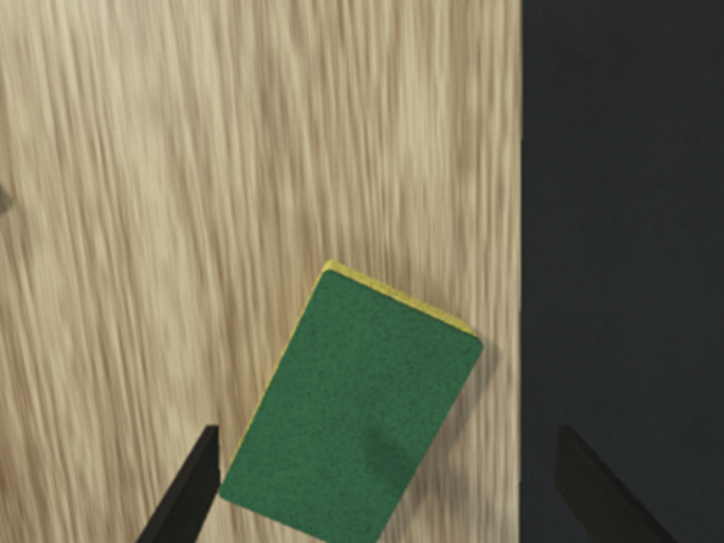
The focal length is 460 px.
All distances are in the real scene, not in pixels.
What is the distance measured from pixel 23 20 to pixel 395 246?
18.0cm

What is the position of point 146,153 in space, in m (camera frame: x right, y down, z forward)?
(-0.092, -0.051, 0.192)

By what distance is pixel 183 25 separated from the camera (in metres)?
0.181

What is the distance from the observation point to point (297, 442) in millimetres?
195

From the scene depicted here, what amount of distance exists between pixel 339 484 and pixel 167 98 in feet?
0.586

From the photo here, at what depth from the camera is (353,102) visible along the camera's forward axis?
18.9 centimetres

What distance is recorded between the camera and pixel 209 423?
22.0 cm

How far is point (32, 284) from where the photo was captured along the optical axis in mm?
204

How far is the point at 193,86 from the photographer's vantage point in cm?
18.7

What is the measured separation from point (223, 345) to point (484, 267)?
0.408 ft

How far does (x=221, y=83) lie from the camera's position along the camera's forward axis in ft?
0.612

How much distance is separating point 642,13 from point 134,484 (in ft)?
3.913

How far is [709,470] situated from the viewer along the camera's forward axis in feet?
3.875

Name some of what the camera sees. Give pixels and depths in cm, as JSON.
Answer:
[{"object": "sponge", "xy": [349, 410], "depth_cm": 19.2}]

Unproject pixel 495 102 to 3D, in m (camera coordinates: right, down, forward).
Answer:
(0.056, -0.071, 0.190)
